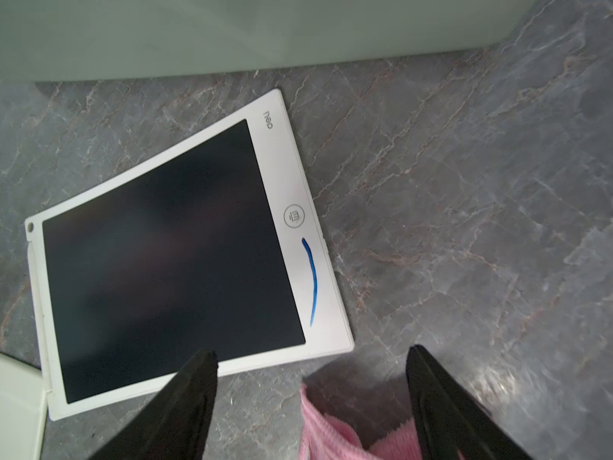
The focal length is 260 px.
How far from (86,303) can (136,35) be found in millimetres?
185

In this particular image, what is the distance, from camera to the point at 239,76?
0.18m

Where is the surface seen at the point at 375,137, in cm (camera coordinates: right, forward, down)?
(4.1, 15.2, -5.1)

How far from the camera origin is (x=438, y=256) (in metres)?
0.14

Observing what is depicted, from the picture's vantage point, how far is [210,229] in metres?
0.18

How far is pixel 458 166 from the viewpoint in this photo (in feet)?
0.45

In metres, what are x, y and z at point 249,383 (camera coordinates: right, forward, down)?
(-0.036, 0.166, 0.091)

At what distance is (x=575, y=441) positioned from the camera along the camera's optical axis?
0.12 metres

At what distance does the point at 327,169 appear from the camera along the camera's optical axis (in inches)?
6.27

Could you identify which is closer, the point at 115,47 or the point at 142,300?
the point at 115,47

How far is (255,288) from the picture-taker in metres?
0.17

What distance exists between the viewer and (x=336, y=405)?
150 millimetres

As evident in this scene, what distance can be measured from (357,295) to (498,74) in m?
0.14

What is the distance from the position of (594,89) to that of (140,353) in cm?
30.8

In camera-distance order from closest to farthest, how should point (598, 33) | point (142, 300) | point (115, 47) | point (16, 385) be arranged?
1. point (598, 33)
2. point (115, 47)
3. point (142, 300)
4. point (16, 385)

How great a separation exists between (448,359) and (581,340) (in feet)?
0.19

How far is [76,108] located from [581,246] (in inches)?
14.34

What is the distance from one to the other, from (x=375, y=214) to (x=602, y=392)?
12.7 centimetres

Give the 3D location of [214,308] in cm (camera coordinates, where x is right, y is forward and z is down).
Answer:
(-6.1, 17.5, 4.8)

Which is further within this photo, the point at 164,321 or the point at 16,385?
the point at 16,385

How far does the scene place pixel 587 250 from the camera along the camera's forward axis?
0.12 m

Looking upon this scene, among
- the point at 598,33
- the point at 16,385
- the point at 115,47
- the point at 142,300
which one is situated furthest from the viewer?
the point at 16,385

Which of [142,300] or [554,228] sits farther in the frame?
[142,300]
